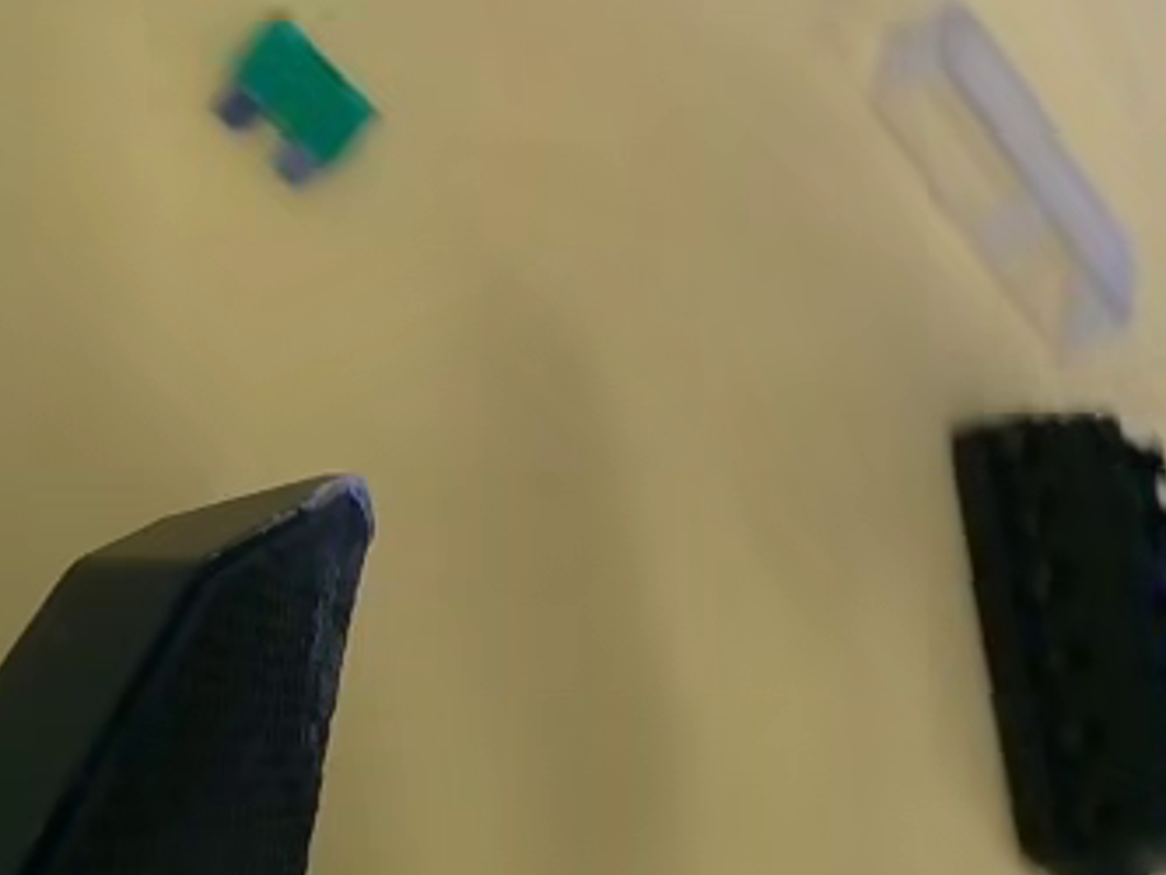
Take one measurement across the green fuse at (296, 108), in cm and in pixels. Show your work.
Physical size ≈ 1.7 cm
Opposite edges: (242, 54), (341, 153)
Size in pixels = sqrt((341 - 242)^2 + (153 - 54)^2) = 140 px
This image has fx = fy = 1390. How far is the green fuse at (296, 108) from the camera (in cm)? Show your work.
Distance from the camera = focal length * physical size / size in pixels = 1390 * 1.7 / 140 = 16.9 cm
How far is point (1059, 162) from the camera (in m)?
0.362
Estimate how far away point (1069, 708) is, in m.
0.262
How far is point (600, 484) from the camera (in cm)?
19.6
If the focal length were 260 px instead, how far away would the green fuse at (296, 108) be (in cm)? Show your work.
Distance from the camera = focal length * physical size / size in pixels = 260 * 1.7 / 140 = 3.2 cm
